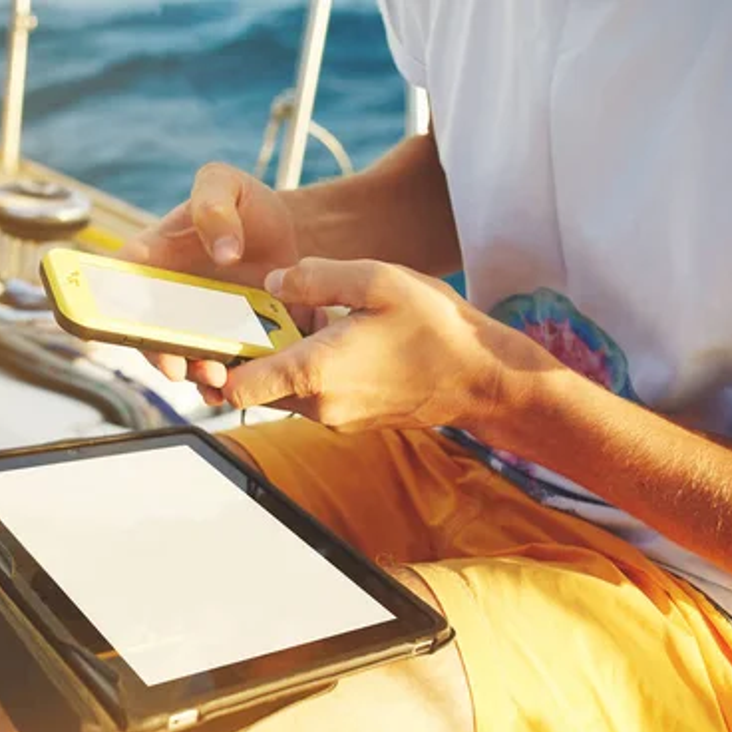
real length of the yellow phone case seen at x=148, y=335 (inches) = 5.0
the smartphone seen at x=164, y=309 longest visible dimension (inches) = 5.2
